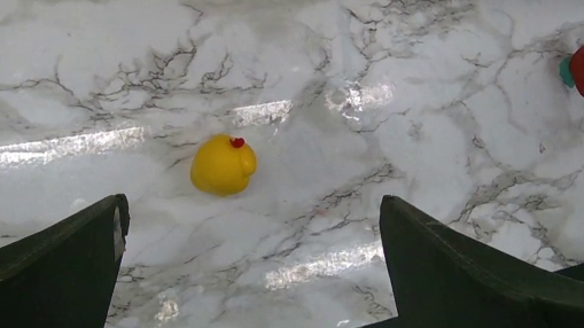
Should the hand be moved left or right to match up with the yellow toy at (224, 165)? left
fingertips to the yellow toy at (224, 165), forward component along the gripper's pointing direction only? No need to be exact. 9 cm
